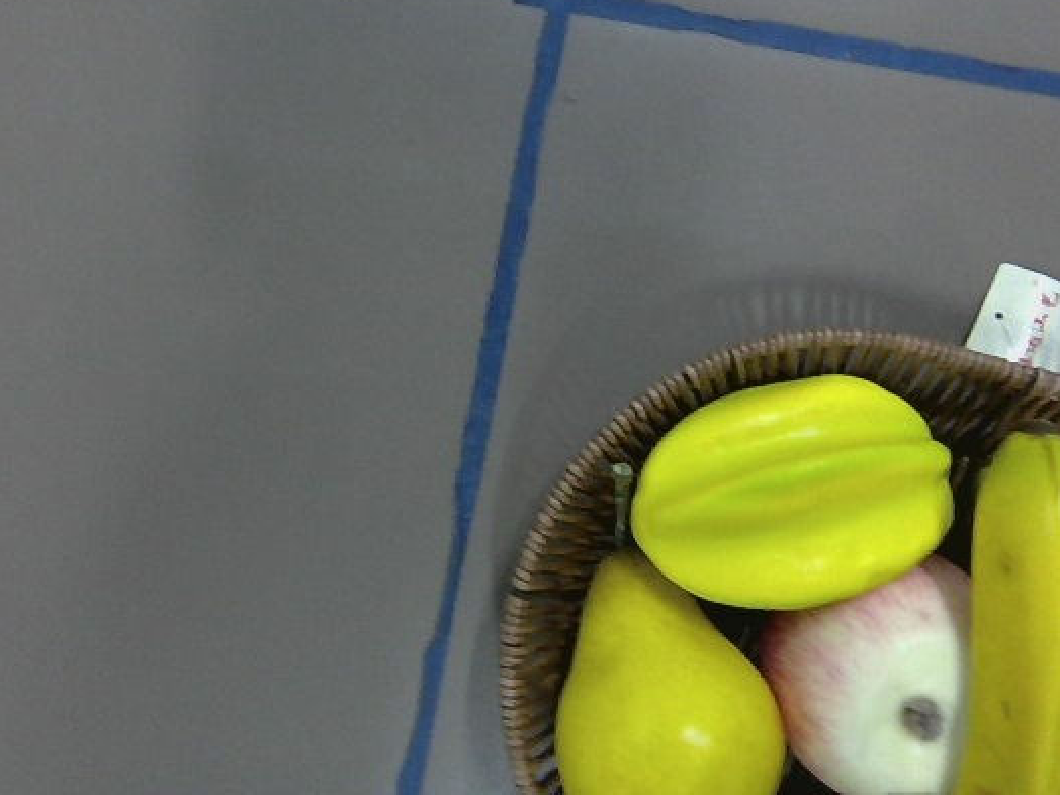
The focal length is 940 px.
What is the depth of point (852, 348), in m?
0.314
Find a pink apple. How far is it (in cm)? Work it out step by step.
Position in the image: (866, 672)
Opposite edges: (765, 675), (965, 675)
Size in the image = 965 - 765 = 200 px
Actual size ≈ 5.7 cm
Depth = focal length · actual size / size in the image = 940 · 5.7 / 200 = 26.8 cm
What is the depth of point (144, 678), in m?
0.356
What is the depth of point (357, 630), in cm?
35.6
